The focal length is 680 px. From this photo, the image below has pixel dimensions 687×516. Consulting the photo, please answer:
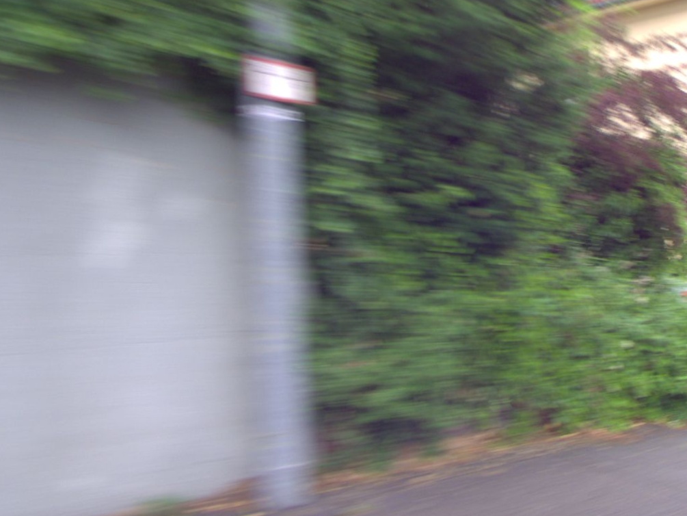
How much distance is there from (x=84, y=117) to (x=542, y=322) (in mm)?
3716

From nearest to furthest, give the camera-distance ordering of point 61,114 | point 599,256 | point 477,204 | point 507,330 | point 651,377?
point 61,114
point 477,204
point 507,330
point 651,377
point 599,256

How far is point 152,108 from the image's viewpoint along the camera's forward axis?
3.89m

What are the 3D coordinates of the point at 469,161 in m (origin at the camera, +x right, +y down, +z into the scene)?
(0.88, -0.65, 4.70)

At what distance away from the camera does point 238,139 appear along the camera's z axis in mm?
4118

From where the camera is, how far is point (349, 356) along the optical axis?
14.1ft

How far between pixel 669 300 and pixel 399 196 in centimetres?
352

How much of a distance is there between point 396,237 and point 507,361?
4.75 ft

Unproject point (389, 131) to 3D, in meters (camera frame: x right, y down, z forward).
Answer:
(0.32, -0.82, 4.57)

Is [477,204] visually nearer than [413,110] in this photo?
No

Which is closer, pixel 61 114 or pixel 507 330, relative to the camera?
pixel 61 114

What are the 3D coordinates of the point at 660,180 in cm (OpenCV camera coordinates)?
(374, -89, 761)

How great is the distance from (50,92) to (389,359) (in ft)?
7.72

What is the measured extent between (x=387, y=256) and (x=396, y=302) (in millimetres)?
292

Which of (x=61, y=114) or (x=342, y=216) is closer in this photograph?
(x=61, y=114)

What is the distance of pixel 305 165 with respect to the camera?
417 centimetres

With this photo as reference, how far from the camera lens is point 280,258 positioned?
378 cm

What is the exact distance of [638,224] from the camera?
791cm

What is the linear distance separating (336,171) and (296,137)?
30 centimetres

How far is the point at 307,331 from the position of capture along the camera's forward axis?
4.32m

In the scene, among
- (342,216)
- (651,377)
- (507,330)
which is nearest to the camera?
(342,216)

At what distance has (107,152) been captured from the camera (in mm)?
3777

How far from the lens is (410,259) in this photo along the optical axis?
468 cm
